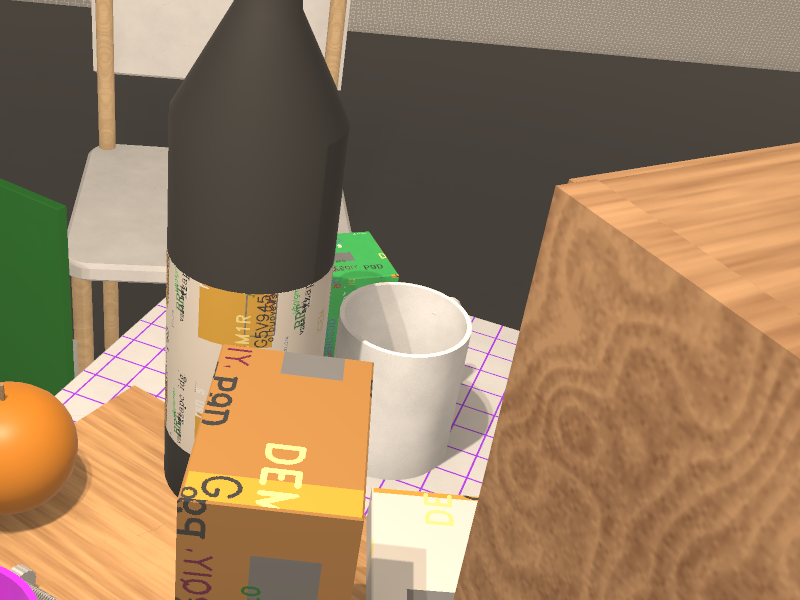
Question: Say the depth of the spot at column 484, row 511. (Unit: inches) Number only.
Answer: 15.6

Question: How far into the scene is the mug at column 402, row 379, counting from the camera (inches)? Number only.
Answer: 22.7

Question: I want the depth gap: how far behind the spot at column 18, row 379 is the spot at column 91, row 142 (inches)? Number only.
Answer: 55.1

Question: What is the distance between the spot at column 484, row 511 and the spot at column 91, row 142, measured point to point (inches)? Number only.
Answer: 102.7

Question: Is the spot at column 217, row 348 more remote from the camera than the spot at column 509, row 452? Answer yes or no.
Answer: yes

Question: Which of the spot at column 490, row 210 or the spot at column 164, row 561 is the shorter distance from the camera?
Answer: spot at column 164, row 561

